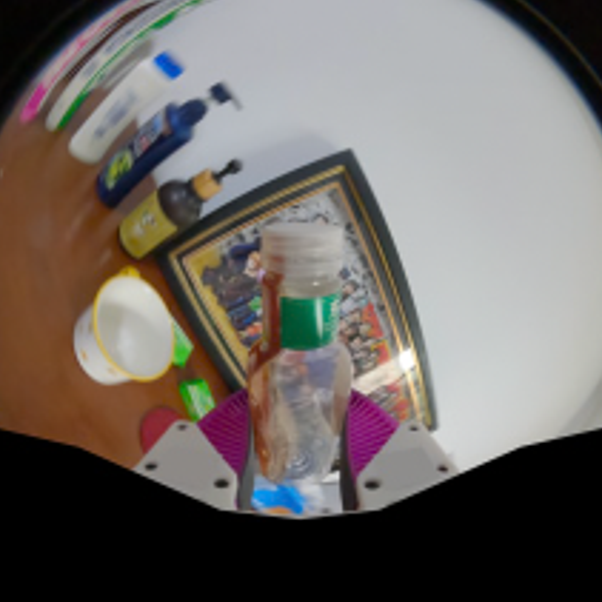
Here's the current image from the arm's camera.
**Question:** At which pixel can you see the white cup, and how far away, in cm? Answer "absent" if you can't see it.
**Answer:** (129, 329), 23cm

**Question:** How far does the camera sit from point (186, 352)? No need to be exact. Reply in plain English.
**Answer:** Its depth is about 33cm.

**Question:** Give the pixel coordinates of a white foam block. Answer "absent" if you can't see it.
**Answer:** absent

